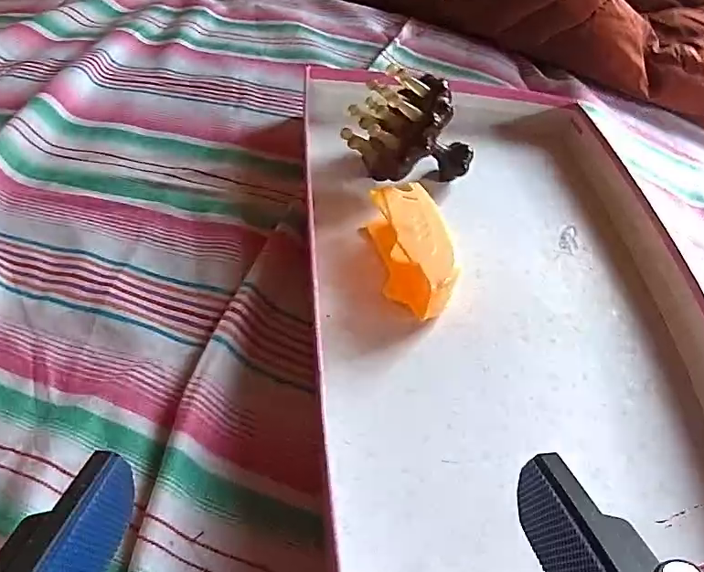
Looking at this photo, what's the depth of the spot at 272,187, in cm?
29.5 cm
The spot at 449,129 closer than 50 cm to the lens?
Yes
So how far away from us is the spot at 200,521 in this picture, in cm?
16.9 cm
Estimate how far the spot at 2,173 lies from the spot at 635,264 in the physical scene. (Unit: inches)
14.3 in
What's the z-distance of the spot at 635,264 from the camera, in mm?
289 mm
